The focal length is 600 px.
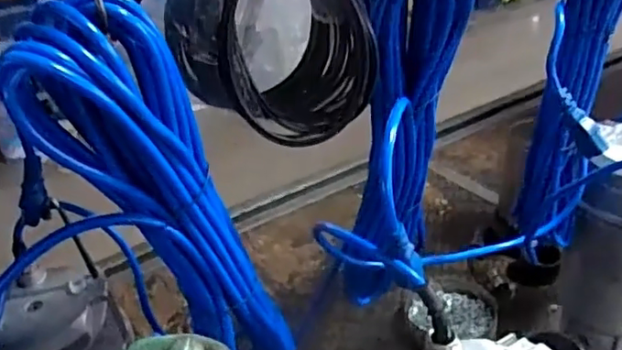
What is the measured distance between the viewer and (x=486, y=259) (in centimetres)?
110.7

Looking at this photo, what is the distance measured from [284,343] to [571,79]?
1.193ft

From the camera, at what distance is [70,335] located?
49.9 centimetres

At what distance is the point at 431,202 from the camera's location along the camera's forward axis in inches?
50.81

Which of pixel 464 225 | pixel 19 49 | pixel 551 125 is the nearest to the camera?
pixel 19 49

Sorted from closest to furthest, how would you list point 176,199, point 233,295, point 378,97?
1. point 176,199
2. point 233,295
3. point 378,97

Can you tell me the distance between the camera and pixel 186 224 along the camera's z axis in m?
0.392

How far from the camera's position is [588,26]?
55.6 centimetres

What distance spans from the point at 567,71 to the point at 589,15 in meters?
0.054

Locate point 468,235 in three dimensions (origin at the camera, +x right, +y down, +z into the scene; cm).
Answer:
(29.7, 11.4, 114.7)

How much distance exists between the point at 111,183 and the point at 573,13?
439 millimetres

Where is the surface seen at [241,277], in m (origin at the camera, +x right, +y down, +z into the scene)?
(-0.051, 0.074, 0.435)

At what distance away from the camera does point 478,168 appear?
56.33 inches

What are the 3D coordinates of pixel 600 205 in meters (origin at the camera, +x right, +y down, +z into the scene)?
(0.310, 0.033, 0.654)

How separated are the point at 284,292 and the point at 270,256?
109 millimetres

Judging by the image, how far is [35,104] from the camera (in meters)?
0.319

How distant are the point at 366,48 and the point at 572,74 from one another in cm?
27.2

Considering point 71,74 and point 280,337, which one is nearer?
point 71,74

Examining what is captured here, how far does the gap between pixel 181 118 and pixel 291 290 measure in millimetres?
769

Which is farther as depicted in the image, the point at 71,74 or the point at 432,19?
the point at 432,19

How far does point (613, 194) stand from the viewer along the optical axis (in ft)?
2.101

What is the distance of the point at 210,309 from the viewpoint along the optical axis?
0.430 metres

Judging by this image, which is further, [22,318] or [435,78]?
[22,318]
